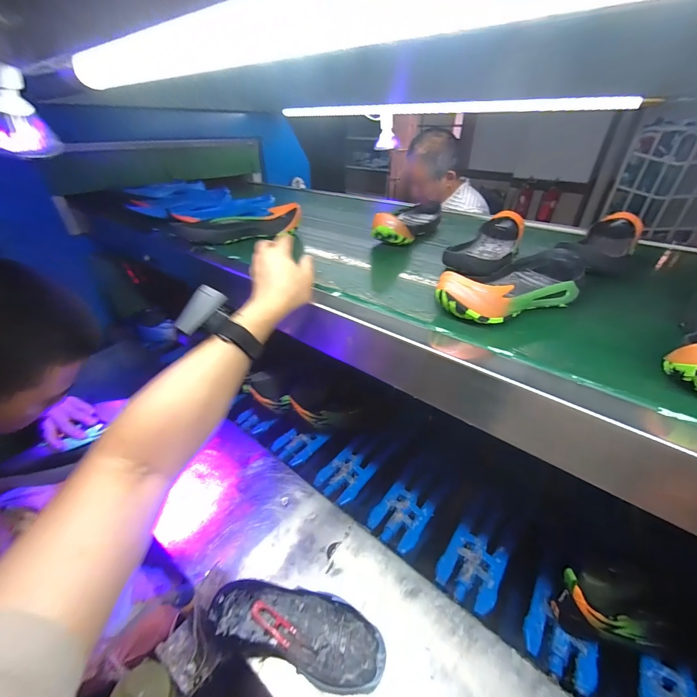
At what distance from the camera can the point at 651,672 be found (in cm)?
45.4

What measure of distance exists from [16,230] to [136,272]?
1.059 ft

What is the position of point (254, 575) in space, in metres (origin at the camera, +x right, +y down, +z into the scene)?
(-0.150, 0.365, 0.510)

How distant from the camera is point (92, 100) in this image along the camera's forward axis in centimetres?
86.3

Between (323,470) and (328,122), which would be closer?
(323,470)

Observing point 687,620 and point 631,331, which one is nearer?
point 631,331

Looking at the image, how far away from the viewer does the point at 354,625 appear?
1.473 feet

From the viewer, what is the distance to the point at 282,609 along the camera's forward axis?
0.456 metres

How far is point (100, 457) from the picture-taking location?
27.4 centimetres

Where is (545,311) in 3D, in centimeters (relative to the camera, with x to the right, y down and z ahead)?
(26.7, -5.0, 43.1)

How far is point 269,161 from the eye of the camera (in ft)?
4.963

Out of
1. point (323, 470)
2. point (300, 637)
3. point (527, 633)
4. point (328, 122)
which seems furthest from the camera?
point (328, 122)

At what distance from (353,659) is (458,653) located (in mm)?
146

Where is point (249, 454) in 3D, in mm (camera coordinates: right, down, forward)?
(-219, 235, 703)

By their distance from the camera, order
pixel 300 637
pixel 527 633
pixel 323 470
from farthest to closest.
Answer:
1. pixel 323 470
2. pixel 527 633
3. pixel 300 637

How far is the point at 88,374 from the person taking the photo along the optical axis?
1.049 metres

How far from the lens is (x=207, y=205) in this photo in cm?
89.6

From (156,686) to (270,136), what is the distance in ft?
5.831

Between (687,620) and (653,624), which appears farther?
(687,620)

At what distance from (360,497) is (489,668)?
46.9cm

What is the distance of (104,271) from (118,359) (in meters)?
0.311

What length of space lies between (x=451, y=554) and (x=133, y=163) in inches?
59.14

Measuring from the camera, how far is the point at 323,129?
1577mm
